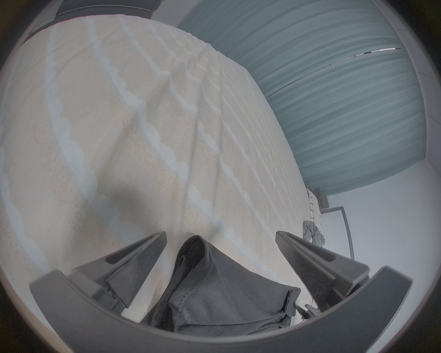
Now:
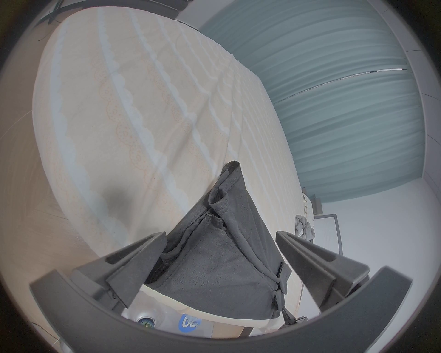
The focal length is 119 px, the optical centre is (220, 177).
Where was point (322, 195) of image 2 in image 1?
[326, 187]
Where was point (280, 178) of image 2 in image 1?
[282, 192]
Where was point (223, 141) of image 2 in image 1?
[174, 195]
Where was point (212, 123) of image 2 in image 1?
[146, 166]
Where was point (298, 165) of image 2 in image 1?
[299, 159]
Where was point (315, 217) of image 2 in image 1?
[322, 212]
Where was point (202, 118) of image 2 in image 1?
[120, 165]
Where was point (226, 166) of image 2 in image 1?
[184, 244]
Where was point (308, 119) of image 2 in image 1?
[305, 108]
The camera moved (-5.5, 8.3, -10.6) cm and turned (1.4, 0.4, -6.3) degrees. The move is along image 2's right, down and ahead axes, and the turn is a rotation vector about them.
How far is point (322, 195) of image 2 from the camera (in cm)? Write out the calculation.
Same point in image 1: (326, 187)
Lens distortion: too large to triangulate
Depth by eye ≈ 148.3 cm
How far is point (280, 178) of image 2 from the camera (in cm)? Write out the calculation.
Same point in image 1: (282, 192)
Lens distortion: too large to triangulate
Depth by eye ≈ 51.0 cm
